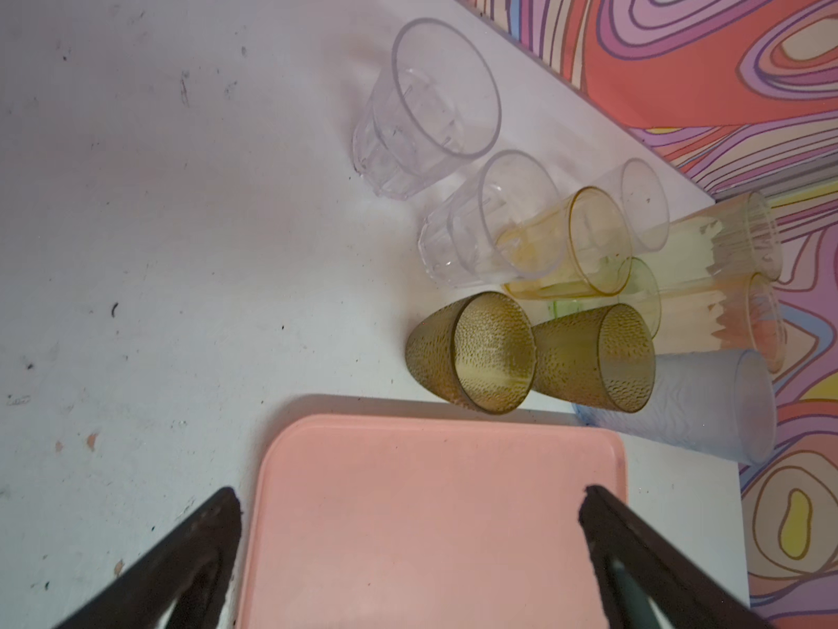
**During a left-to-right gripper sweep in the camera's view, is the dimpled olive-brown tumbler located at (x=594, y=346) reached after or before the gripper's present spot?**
after

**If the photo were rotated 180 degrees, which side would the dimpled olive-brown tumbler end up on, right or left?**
left

